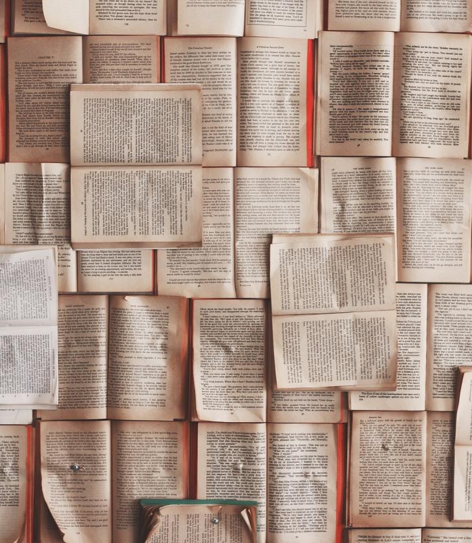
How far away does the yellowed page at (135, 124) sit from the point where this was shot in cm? 114.8
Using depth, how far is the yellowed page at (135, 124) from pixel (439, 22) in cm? 44.0
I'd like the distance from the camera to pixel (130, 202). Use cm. 114.9
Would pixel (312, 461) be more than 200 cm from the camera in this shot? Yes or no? No.
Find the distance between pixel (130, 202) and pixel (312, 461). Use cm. 44.1
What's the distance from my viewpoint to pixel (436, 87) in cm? 115.8
